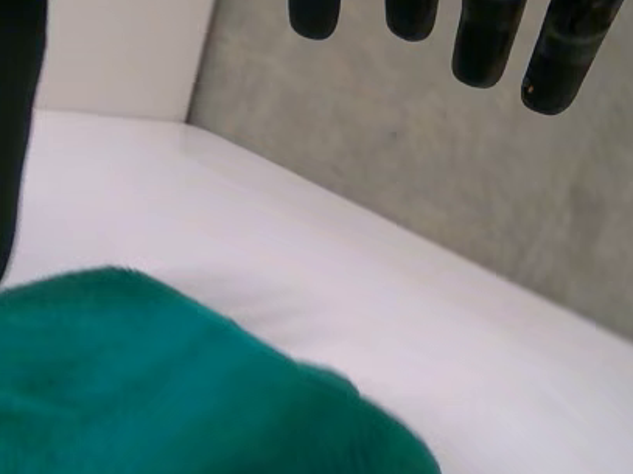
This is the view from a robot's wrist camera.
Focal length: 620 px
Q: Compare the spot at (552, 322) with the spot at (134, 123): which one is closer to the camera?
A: The spot at (552, 322) sits closer.
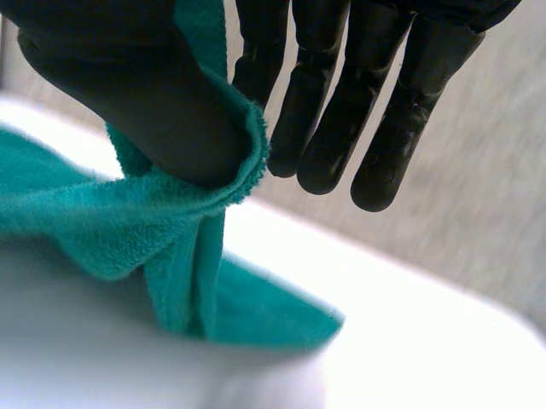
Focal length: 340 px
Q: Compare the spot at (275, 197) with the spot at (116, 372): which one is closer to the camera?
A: The spot at (116, 372) sits closer.
